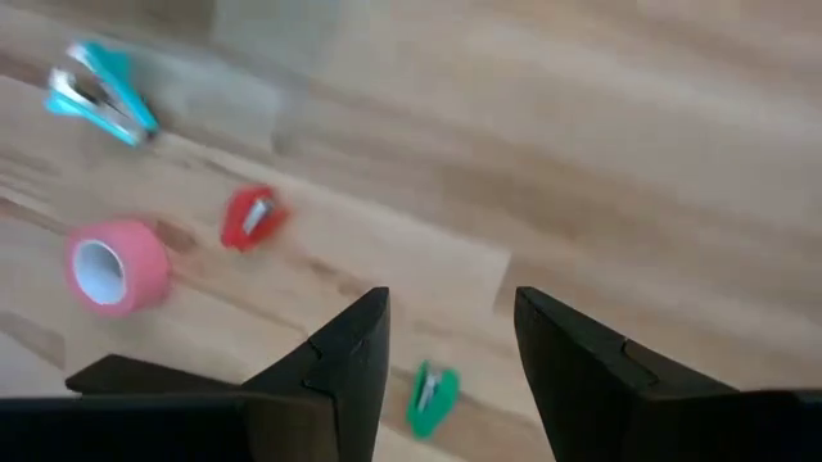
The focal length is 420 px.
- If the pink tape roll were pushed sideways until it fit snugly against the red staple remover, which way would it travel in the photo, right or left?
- Right
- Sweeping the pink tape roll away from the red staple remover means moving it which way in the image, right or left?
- Left
